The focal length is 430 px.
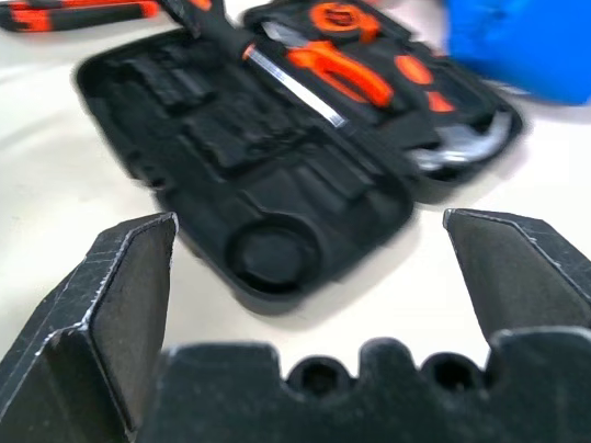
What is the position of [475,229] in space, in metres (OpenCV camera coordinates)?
(0.039, 0.002, 0.095)

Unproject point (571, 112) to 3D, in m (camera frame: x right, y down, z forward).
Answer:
(0.241, -0.095, 0.381)

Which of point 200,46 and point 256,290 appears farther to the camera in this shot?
point 200,46

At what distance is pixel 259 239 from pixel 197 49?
7.03 inches

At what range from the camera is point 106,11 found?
0.369 m

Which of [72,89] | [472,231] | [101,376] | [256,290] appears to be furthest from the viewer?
[72,89]

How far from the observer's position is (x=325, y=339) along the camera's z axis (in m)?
0.235

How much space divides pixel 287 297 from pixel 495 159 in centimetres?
19.4

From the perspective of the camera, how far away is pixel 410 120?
0.323 metres

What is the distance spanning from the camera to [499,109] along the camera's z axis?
0.347m

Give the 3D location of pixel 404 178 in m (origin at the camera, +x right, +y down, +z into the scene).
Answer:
(0.070, -0.028, 0.284)

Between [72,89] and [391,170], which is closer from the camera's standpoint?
[391,170]

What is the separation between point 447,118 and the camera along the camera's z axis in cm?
33.0

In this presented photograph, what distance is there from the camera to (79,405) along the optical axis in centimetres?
6.0

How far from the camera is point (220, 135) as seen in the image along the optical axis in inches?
11.77

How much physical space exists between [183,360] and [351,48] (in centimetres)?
35.8

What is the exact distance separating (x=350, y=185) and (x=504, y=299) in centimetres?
20.1

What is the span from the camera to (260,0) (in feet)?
1.410

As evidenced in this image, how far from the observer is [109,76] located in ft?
1.047

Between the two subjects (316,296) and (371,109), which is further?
(371,109)

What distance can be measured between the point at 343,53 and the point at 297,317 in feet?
0.768

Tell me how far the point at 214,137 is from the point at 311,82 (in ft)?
0.283

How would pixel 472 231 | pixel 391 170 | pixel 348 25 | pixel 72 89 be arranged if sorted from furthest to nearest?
pixel 348 25 > pixel 72 89 > pixel 391 170 > pixel 472 231
